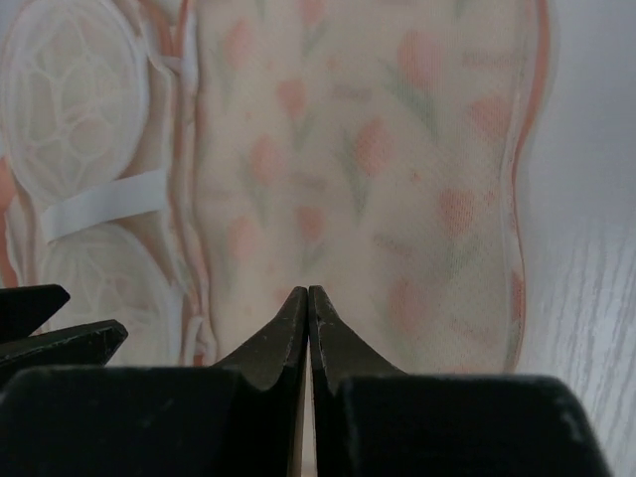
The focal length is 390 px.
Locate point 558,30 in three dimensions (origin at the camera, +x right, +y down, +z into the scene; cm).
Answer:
(10.1, -8.9, 16.1)

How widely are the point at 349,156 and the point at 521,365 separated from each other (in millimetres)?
129

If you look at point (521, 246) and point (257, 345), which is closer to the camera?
point (257, 345)

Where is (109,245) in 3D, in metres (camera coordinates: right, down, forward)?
(-0.148, 0.003, 0.276)

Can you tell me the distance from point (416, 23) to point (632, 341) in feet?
0.554

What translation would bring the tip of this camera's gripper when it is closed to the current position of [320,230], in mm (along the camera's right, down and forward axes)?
(5, -27, 64)

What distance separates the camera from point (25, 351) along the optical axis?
16.3 centimetres

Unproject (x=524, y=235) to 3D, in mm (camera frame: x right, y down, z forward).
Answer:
(92, -3, 172)

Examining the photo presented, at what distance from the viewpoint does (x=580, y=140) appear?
16.1cm

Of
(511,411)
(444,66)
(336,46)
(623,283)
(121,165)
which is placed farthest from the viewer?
(121,165)

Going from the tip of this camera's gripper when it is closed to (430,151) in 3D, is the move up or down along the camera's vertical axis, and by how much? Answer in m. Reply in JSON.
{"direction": "up", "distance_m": 0.063}

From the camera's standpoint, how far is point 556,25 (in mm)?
162

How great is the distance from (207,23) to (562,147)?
0.684 feet

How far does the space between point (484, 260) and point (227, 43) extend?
0.623ft

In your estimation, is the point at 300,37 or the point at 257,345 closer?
the point at 257,345

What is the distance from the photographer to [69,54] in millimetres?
291

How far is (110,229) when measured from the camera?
0.275m

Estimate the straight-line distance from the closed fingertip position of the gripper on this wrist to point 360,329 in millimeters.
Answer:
69

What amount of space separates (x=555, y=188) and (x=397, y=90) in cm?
8.5

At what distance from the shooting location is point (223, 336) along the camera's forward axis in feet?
0.800

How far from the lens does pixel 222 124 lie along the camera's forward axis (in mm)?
235

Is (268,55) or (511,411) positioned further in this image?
(268,55)

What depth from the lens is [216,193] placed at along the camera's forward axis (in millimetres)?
238

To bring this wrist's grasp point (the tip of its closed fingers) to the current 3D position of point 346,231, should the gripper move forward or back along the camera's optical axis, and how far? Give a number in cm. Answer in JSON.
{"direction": "forward", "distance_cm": 5.8}

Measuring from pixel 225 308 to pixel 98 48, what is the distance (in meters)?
0.210

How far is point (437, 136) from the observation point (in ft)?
0.605

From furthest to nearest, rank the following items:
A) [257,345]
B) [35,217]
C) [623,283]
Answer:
[35,217], [623,283], [257,345]
